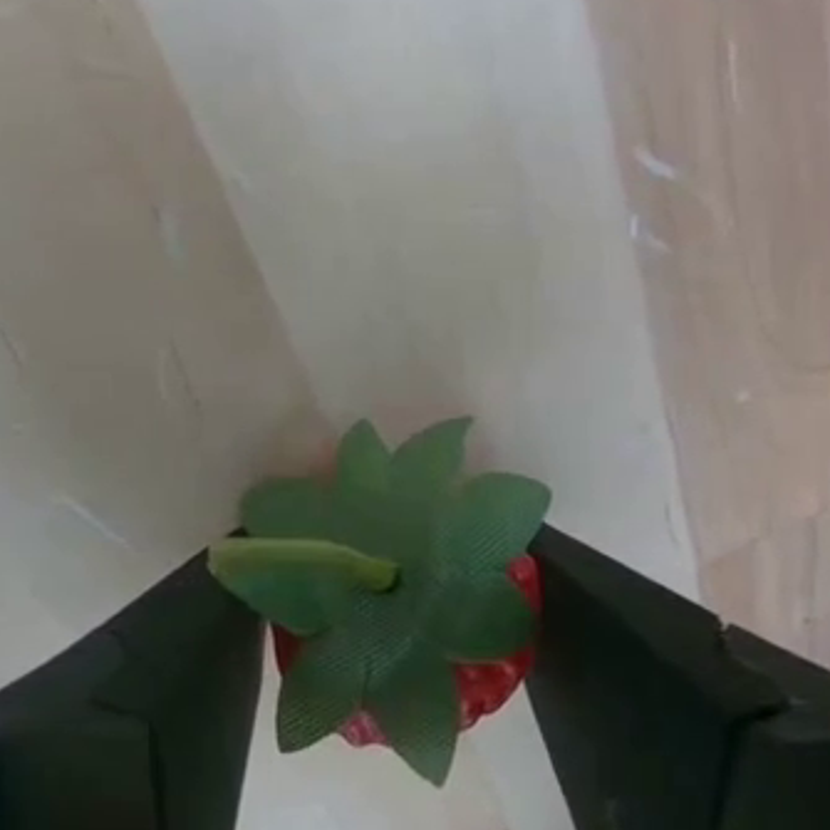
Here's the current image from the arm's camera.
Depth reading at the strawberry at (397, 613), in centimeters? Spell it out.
Nine centimetres
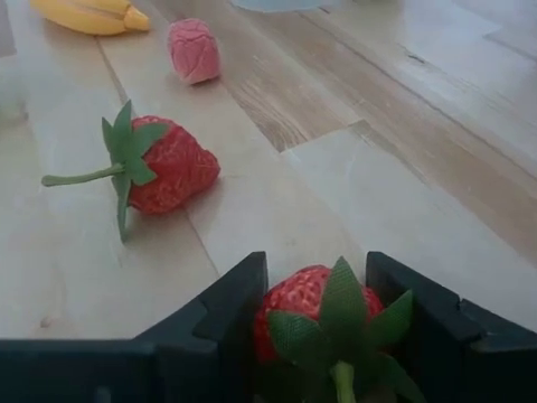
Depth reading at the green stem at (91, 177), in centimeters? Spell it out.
Eleven centimetres
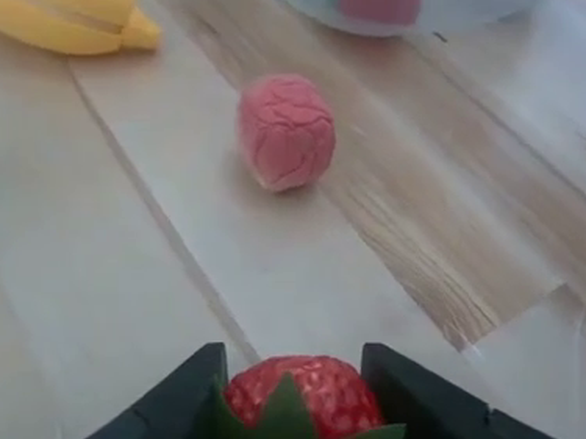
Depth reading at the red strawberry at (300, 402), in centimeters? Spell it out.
Eight centimetres
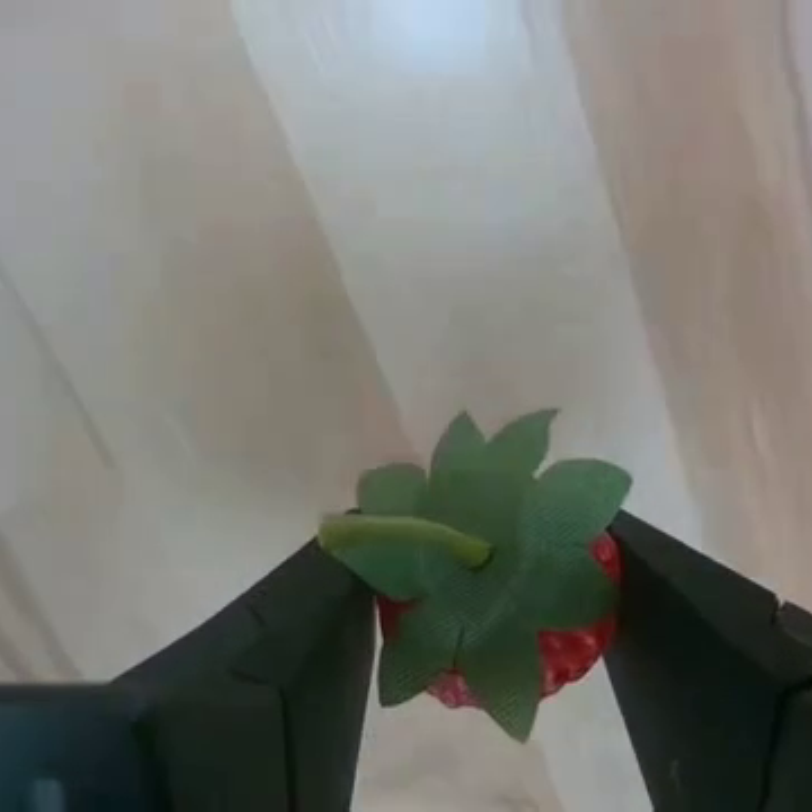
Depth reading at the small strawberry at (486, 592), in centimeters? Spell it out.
Nine centimetres
